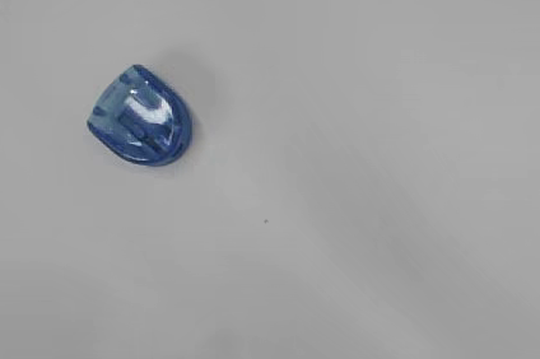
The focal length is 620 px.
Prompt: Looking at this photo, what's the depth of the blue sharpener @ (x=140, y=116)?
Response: 26.7 cm

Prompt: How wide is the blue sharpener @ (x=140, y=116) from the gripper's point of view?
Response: 4.2 cm

